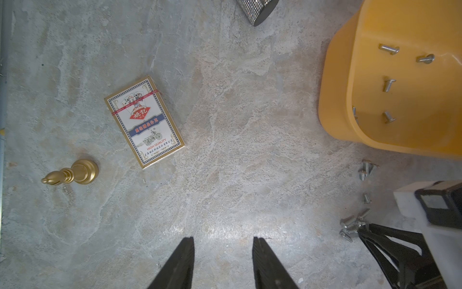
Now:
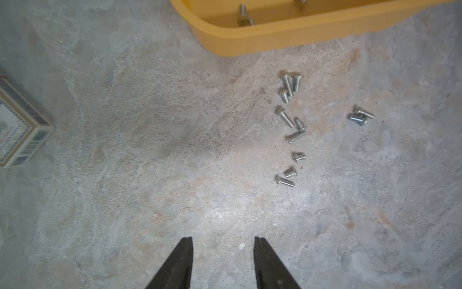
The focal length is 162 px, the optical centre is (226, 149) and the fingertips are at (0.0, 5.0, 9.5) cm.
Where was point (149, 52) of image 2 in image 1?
[279, 114]
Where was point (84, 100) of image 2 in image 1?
[218, 132]
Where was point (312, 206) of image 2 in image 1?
[359, 260]
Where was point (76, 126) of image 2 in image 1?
[204, 149]
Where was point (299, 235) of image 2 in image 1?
[344, 281]
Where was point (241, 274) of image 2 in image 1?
out of view
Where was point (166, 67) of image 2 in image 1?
[288, 128]
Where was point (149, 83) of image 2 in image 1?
[272, 136]
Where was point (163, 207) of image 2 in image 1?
[250, 233]
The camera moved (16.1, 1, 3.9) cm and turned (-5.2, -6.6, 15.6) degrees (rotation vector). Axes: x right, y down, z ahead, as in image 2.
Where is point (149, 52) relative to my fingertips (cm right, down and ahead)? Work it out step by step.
Match in image 1: (279, 114)
Lens distortion: small
Corrected for the turn = (279, 114) rotated by (5.2, 6.6, -15.6) degrees = (288, 80)
Shift in x = 288 - 149 = 139 px
Pixels from centre = 288 - 226 = 62 px
Depth = (focal length * move right - pixels from centre * move ahead) / shift = (162 * 16.1 - 62 * 3.9) / 139 = (2608.2 - 241.8) / 139 = 2366.4 / 139 = 17.0 cm
Right of the camera ≈ -8.1 cm
Down from the camera ≈ -9.5 cm
Offset = (right, down, depth) - fingertips = (-8.1, -9.5, 17.0) - (0.0, 5.0, 9.5) = (-8.1, -14.5, 7.5) cm
Between the fingers? no
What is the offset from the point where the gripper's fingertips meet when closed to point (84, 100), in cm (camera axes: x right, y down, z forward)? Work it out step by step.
Match in image 1: (218, 132)
Lens distortion: small
Corrected for the turn = (218, 132) rotated by (5.2, 6.6, -15.6) degrees = (230, 117)
Shift in x = 230 - 84 = 146 px
Pixels from centre = 230 - 226 = 4 px
Depth = (focal length * move right - pixels from centre * move ahead) / shift = (162 * 16.1 - 4 * 3.9) / 146 = (2608.2 - 15.6) / 146 = 2592.6 / 146 = 17.8 cm
Right of the camera ≈ -15.7 cm
Down from the camera ≈ -5.1 cm
Offset = (right, down, depth) - fingertips = (-15.7, -5.1, 17.8) - (0.0, 5.0, 9.5) = (-15.7, -10.1, 8.3) cm
Between the fingers? no
